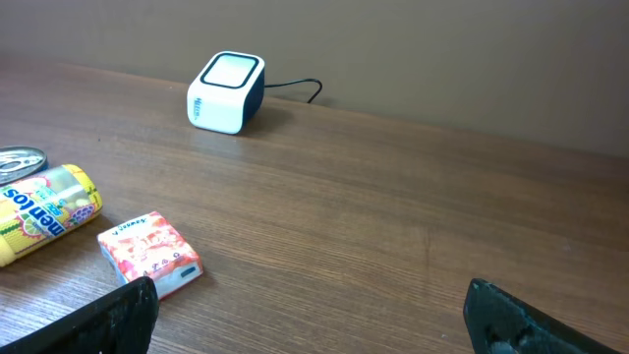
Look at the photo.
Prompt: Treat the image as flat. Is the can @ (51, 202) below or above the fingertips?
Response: In the image, the can @ (51, 202) is above the fingertips.

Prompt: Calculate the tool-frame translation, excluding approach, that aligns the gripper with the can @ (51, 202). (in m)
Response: It's 0.220 metres left and 0.059 metres down in the gripper's frame.

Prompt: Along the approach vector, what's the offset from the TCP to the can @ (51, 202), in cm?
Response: The can @ (51, 202): 15.9 centimetres.

